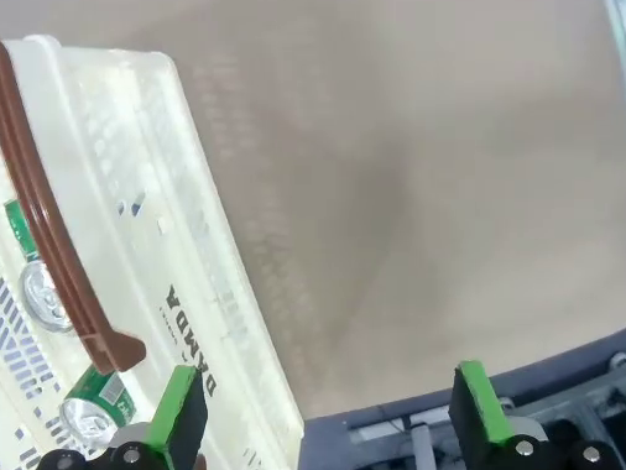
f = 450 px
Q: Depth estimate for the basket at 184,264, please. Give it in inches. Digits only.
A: 10.8
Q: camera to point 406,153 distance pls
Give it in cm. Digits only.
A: 33.7
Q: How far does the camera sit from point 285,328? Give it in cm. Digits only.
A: 39.2
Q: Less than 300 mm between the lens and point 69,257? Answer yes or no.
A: Yes.
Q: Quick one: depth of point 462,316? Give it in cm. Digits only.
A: 37.9
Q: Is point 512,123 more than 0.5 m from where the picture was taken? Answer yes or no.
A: No.
